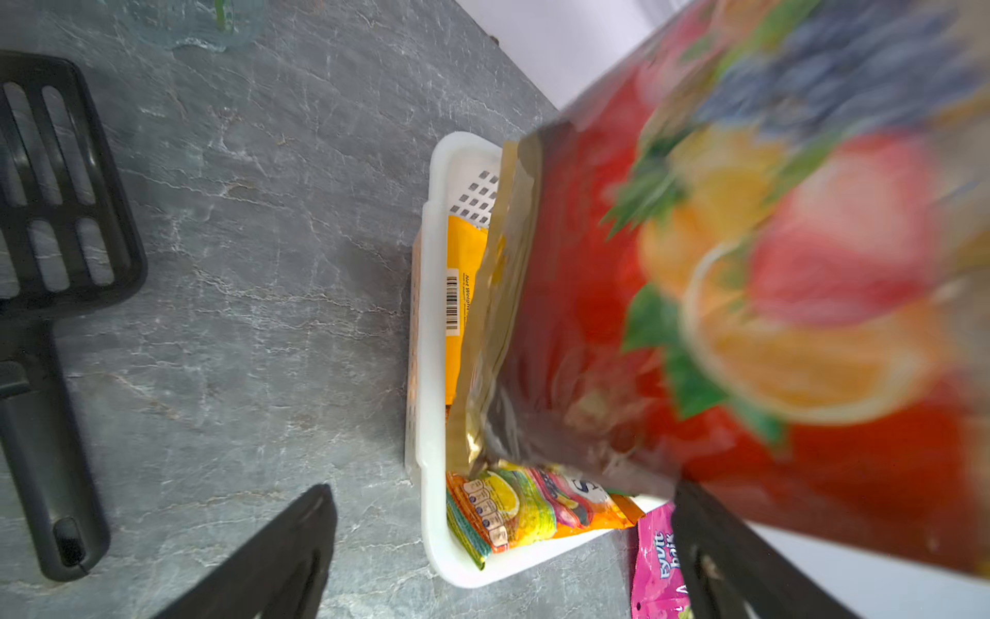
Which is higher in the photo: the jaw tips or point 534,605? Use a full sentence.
The jaw tips are higher in the photo.
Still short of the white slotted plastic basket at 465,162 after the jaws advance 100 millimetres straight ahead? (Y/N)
Y.
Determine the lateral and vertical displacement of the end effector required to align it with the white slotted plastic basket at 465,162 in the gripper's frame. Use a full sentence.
To line the gripper up with the white slotted plastic basket at 465,162 in its own frame, it should move 2.4 centimetres left and 6.0 centimetres up.
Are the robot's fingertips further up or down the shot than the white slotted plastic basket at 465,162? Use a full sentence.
The robot's fingertips are further down in the shot.
